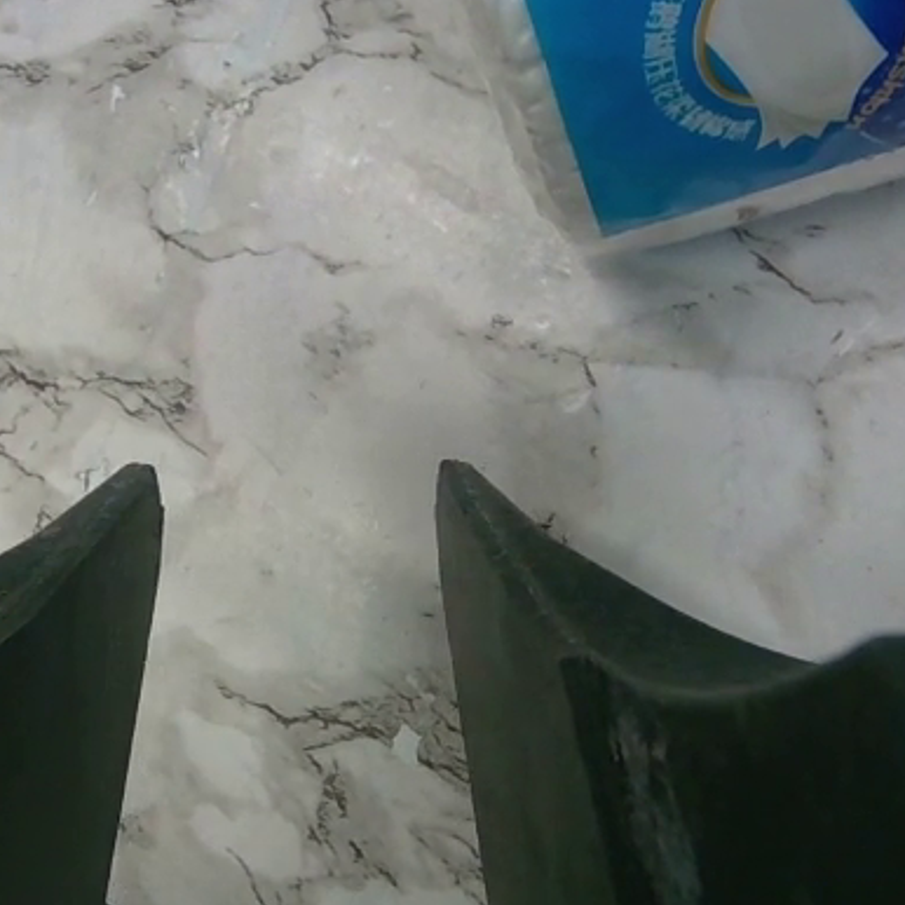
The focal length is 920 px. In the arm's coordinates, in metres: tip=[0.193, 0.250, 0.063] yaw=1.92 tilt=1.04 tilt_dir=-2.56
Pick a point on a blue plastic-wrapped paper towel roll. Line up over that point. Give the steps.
Blue plastic-wrapped paper towel roll: at (751, 8)
Going straight down, the gripper lands at: (391, 485)
Error right in the image ~ 0.070 m
Error up in the image ~ 0.049 m
Image right, in the arm's axes = (cos(yaw), sin(yaw)) = (cos(1.92), sin(1.92)) = (-0.342, 0.940)
Image up, in the arm's axes = (-sin(yaw), cos(yaw)) = (-0.940, -0.342)
Move = error right * image right + error up * image up = 0.070 * (-0.342, 0.940) + 0.049 * (-0.940, -0.342) = (-0.070, 0.049) m
Goal = tip + move = (0.193, 0.250) + (-0.070, 0.049) = (0.123, 0.299) m
Distance to move = sqrt((-0.070)**2 + 0.049**2) = 0.085 m
Lined up before the move (within 0.02 m)? 0.085 >= 0.02, so no
